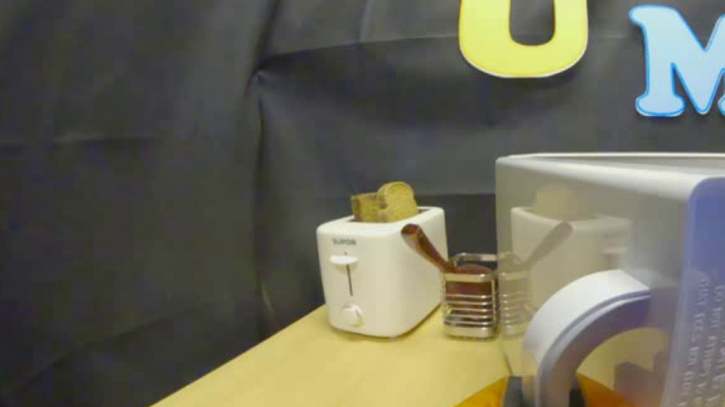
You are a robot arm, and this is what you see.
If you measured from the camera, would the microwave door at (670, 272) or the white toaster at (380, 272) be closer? The microwave door is nearer the lens.
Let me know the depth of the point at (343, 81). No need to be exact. Somewhere near 911 millimeters.
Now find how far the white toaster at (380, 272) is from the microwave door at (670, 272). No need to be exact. It comes to 446 millimeters.
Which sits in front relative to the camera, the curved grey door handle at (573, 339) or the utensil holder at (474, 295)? The nearer one is the curved grey door handle.
